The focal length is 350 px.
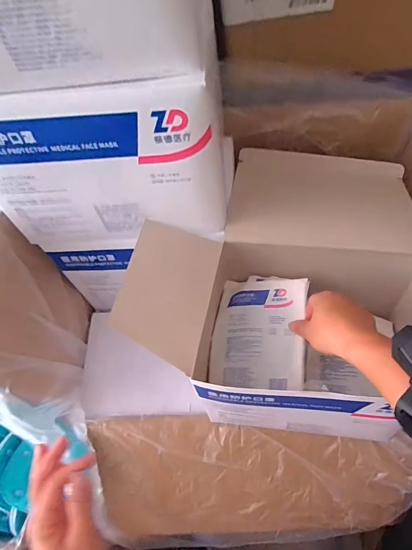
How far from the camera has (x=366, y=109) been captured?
1.790ft

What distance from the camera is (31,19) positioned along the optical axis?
0.330m

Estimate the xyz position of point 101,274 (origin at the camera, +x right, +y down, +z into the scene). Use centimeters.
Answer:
(-15.2, 1.2, 56.8)

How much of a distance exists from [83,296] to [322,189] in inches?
16.99

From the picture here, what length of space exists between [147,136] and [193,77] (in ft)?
0.223

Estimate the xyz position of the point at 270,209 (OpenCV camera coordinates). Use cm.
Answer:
(10.9, -9.2, 58.9)

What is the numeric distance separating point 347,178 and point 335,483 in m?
0.483

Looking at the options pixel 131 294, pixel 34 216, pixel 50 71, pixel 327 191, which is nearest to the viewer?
pixel 50 71

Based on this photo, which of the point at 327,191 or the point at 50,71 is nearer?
the point at 50,71

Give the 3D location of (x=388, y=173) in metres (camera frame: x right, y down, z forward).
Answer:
(0.291, -0.147, 0.569)

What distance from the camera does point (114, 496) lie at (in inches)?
20.08

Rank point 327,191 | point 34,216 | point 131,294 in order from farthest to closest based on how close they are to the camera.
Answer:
point 327,191 > point 34,216 > point 131,294

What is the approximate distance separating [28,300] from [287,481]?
45.2 cm

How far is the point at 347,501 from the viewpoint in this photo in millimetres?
474

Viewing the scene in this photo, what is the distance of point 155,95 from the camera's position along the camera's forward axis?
35.8cm

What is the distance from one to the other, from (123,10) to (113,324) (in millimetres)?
259

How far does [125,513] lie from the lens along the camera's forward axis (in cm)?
50.7

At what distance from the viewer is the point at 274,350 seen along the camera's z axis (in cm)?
44.2

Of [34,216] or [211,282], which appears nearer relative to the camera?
[211,282]

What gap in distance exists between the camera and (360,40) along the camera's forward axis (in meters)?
0.533

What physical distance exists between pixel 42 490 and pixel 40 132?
1.097ft

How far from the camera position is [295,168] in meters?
0.602

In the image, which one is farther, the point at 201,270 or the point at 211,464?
the point at 211,464
